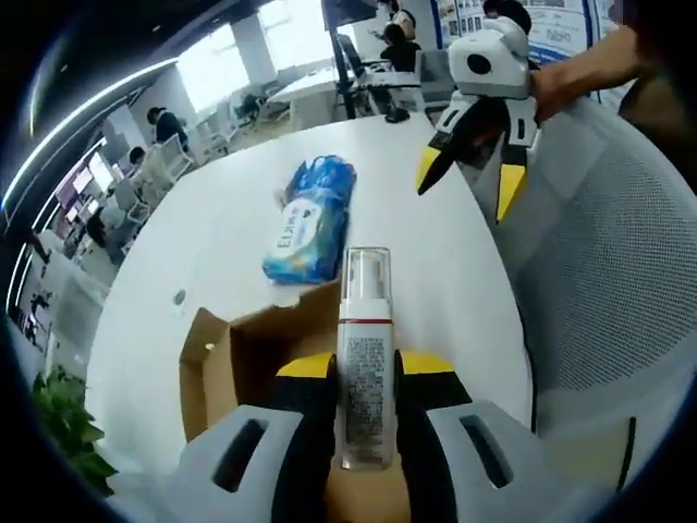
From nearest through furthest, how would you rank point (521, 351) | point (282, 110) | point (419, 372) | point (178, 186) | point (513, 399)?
point (419, 372), point (513, 399), point (521, 351), point (178, 186), point (282, 110)

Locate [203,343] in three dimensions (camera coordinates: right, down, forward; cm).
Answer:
(-20.1, 11.8, 23.3)

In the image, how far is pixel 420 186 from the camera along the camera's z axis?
0.205 m

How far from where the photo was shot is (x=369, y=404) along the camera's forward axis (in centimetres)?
8.6

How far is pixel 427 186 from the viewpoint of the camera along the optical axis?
208 mm

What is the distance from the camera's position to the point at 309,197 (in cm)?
36.4

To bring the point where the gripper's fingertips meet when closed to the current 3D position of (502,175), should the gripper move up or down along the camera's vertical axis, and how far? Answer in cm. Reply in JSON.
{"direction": "up", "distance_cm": 11.1}

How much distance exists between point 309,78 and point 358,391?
3.119 metres

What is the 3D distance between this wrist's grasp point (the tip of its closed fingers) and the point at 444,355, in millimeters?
167

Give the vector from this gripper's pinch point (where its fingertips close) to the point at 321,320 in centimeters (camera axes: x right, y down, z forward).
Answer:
(-4.0, 3.0, 13.8)

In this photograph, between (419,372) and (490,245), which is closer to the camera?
(419,372)

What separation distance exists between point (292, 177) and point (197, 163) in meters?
3.257

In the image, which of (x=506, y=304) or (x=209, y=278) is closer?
(x=506, y=304)

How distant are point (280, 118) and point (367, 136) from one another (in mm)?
3894

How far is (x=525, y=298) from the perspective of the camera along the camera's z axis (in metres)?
0.248

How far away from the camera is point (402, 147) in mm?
542

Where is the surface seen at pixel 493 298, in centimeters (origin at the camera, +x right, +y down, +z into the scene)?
(17.9, 6.0, 26.4)

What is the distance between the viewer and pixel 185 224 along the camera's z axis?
1.813 ft

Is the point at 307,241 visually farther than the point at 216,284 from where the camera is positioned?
No

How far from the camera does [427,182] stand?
0.671 feet

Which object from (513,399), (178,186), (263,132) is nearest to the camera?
(513,399)

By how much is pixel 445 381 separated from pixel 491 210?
357 millimetres

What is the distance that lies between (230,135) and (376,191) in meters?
3.340

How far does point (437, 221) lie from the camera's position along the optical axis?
36.5 cm

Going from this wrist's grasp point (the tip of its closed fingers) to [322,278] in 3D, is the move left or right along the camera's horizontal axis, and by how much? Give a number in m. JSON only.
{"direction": "left", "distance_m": 0.045}

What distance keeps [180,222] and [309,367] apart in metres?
0.742

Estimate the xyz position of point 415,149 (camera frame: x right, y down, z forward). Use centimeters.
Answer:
(14.3, -25.6, 52.6)
